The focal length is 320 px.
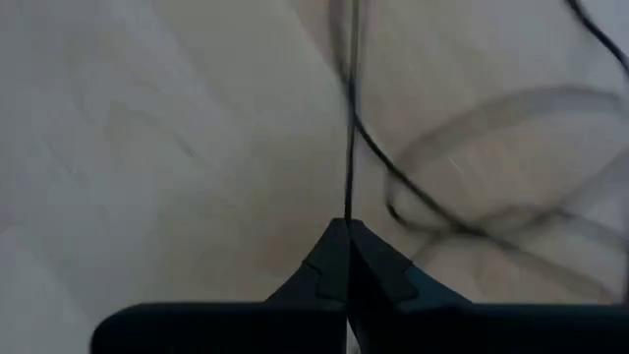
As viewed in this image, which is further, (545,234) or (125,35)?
(545,234)

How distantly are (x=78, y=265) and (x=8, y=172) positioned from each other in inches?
1.57

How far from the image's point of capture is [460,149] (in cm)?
12.6

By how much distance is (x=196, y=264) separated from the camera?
0.119 m

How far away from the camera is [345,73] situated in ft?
0.390

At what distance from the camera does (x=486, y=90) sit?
0.125 meters

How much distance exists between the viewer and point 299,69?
0.117 metres

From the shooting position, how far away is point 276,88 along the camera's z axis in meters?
0.117

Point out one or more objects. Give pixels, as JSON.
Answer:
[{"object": "cord", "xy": [354, 117]}]

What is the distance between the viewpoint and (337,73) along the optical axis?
11.9cm

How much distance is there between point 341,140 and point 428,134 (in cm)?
3.4

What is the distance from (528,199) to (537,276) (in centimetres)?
3.4

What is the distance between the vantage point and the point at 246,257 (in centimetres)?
12.0

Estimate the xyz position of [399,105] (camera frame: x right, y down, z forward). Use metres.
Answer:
(0.031, -0.028, 0.122)

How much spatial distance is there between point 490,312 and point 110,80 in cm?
12.9

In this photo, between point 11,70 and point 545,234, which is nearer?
point 11,70

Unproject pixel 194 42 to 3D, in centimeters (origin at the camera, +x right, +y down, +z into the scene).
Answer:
(-4.4, -4.8, 11.3)
